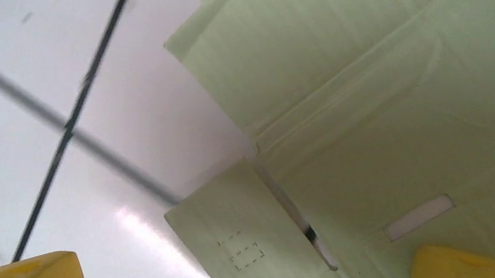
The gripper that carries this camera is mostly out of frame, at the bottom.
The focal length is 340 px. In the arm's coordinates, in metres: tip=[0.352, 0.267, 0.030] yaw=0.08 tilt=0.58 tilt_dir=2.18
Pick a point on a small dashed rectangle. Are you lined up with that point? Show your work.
Small dashed rectangle: at (243, 250)
Spot straight below the gripper: (261, 249)
Gap right in the picture ≈ -0.006 m
Gap up in the picture ≈ -0.002 m
Picture right, in the arm's axes = (cos(yaw), sin(yaw)) = (cos(0.08), sin(0.08)) = (0.997, 0.080)
Picture up, in the arm's axes = (-sin(yaw), cos(yaw)) = (-0.080, 0.997)
Move = gap right · picture right + gap up · picture up = -0.006 · (0.997, 0.080) + (-0.002) · (-0.080, 0.997) = (-0.006, -0.002) m
Target = tip + move = (0.352, 0.267) + (-0.006, -0.002) = (0.346, 0.265) m
Length of the move = √((-0.006)² + (-0.002)²) = 0.006 m
Lined up (within 0.02 m)? 0.006 < 0.02, so yes
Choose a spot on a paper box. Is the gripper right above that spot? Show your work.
Paper box: at (364, 63)
Spot straight below the gripper: (261, 249)
Gap right in the picture ≈ 0.034 m
Gap up in the picture ≈ 0.057 m
Picture right, in the arm's axes = (cos(yaw), sin(yaw)) = (cos(0.08), sin(0.08)) = (0.997, 0.080)
Picture up, in the arm's axes = (-sin(yaw), cos(yaw)) = (-0.080, 0.997)
Move = gap right · picture right + gap up · picture up = 0.034 · (0.997, 0.080) + 0.057 · (-0.080, 0.997) = (0.029, 0.060) m
Target = tip + move = (0.352, 0.267) + (0.029, 0.060) = (0.381, 0.327) m
Length of the move = √(0.029² + 0.060²) = 0.067 m
Lined up (within 0.02 m)? 0.067 ≥ 0.02, so no
